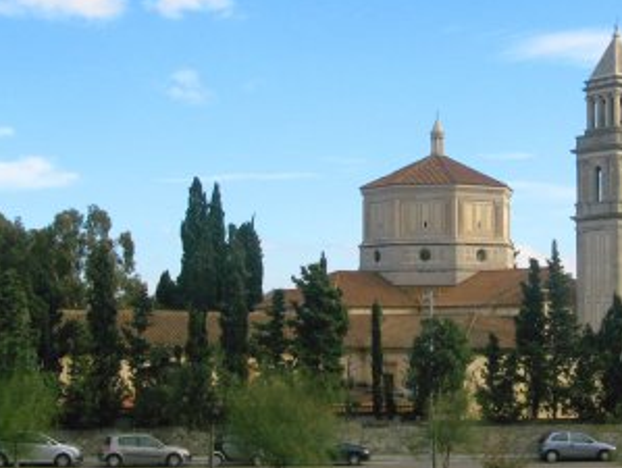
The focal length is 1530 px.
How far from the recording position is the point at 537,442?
56549 mm

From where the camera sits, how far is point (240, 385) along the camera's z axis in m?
47.7

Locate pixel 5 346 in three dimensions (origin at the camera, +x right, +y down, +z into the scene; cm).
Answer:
(-1083, 398, 5519)

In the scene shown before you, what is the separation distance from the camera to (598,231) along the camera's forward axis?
255 ft

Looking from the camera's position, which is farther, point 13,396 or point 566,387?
point 566,387

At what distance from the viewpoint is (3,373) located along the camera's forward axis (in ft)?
162

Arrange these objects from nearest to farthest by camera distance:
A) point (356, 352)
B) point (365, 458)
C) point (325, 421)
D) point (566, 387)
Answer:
point (325, 421), point (365, 458), point (566, 387), point (356, 352)

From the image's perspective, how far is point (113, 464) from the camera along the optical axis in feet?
170

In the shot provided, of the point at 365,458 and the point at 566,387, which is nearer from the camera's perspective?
the point at 365,458

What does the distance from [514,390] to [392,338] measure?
582 inches

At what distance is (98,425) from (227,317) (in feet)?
28.6

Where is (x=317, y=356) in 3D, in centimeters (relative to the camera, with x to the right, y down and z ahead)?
(26, 482, 6027)

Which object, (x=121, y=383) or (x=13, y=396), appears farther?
(x=121, y=383)

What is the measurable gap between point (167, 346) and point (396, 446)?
1042 cm

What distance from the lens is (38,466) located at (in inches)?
1996

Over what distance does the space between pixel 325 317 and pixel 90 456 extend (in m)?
10.8

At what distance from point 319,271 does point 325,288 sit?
805 mm

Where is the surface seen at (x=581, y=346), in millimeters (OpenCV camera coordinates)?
(11379, 4739, 63886)

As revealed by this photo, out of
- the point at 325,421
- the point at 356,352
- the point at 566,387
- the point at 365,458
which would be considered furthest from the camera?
the point at 356,352

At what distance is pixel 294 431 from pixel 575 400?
25965mm

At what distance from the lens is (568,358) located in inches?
2510

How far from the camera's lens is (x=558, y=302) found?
67309mm

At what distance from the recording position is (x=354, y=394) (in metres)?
72.6
